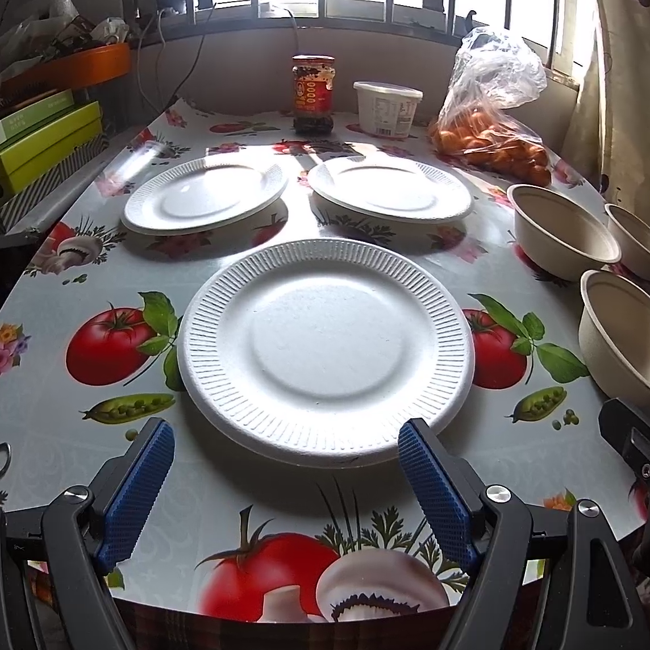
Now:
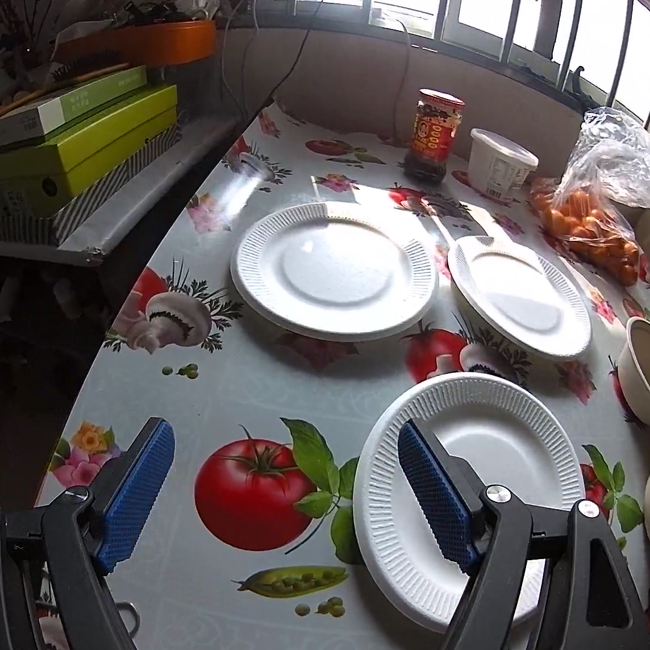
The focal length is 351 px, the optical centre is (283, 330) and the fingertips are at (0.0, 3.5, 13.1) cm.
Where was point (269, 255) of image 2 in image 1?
[152, 199]
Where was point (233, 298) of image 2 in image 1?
[120, 230]
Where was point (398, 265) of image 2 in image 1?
[258, 183]
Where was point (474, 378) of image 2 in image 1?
[313, 239]
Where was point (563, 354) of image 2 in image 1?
[427, 217]
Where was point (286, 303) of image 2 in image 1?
[158, 223]
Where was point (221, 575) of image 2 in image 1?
[72, 409]
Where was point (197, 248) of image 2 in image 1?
[101, 207]
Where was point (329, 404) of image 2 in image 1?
[177, 277]
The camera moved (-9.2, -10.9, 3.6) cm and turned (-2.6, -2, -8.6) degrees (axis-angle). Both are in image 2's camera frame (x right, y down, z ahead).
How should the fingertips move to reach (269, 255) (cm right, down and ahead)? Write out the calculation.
Match in image 1: (152, 199)
Lens distortion: too large to triangulate
Depth by eye ≈ 30.0 cm
Right of the camera = (x − centre x) × depth / focal length = (269 − 283) × 30.0 / 351 = -1.2 cm
Down from the camera = (y − centre y) × depth / focal length = (255 − 330) × 30.0 / 351 = -6.4 cm
Offset = (right, down, depth) − fingertips = (-1.2, -6.4, 30.0) − (0.0, 3.5, 13.1) = (-1.2, -9.9, 16.9) cm
Between the fingers? no
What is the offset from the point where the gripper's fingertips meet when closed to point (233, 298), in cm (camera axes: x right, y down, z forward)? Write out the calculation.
Match in image 1: (120, 230)
Lens distortion: too large to triangulate
Depth by eye ≈ 27.2 cm
Right of the camera = (x − centre x) × depth / focal length = (233 − 283) × 27.2 / 351 = -3.9 cm
Down from the camera = (y − centre y) × depth / focal length = (298 − 330) × 27.2 / 351 = -2.5 cm
Offset = (right, down, depth) − fingertips = (-3.9, -2.5, 27.2) − (0.0, 3.5, 13.1) = (-3.9, -6.0, 14.1) cm
Between the fingers? no
